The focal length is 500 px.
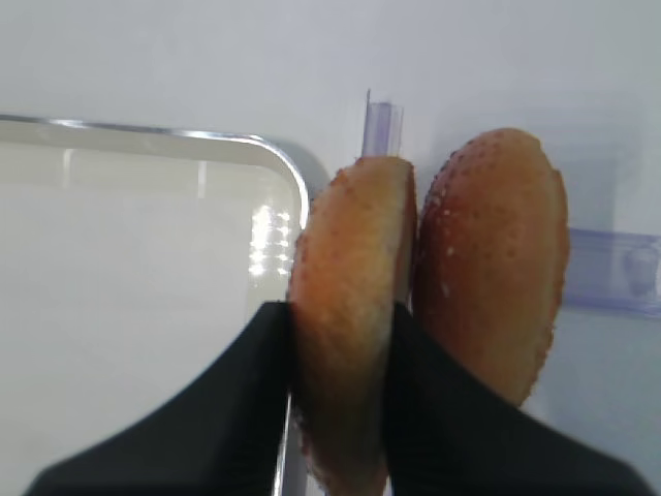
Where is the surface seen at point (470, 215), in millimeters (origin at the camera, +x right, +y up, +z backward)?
(39, 5, -144)

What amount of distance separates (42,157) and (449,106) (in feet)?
0.641

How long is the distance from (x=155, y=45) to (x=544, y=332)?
20.9 centimetres

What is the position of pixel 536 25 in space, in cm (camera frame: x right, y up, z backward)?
(8.7, 8.8, -21.8)

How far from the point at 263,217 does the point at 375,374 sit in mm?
143

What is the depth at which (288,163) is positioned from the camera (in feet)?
0.685

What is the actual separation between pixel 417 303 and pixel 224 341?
4.68 inches

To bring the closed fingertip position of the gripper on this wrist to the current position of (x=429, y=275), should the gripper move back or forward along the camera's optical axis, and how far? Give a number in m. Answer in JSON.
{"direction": "forward", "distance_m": 0.029}

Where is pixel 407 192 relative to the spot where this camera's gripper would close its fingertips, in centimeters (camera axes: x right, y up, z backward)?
(1.8, 3.5, 0.0)

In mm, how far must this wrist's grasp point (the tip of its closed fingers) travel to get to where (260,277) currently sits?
120

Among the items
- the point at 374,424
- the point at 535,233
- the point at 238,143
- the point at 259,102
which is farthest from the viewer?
the point at 259,102

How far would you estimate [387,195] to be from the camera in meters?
0.116

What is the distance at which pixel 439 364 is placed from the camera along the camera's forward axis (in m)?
0.089

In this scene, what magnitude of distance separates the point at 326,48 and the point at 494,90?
7.7 cm

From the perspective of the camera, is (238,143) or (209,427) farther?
(238,143)

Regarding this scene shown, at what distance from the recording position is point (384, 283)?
0.346ft

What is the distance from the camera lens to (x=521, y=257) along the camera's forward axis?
0.435 feet

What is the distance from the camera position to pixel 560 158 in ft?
0.717

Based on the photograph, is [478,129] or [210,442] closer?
[210,442]

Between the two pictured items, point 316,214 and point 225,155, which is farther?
point 225,155

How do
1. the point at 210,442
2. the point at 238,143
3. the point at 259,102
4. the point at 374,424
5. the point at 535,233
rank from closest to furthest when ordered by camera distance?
the point at 210,442 < the point at 374,424 < the point at 535,233 < the point at 238,143 < the point at 259,102

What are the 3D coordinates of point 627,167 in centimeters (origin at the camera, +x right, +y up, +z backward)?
(12.4, 2.7, -21.5)

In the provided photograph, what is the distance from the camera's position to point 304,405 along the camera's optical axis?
11.1 cm

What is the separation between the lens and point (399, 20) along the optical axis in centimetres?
22.6

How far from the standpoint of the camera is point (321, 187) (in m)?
0.234

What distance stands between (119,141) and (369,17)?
4.94 inches

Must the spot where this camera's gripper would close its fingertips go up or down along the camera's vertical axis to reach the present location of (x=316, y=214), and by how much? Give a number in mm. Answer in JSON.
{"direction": "up", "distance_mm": 29}
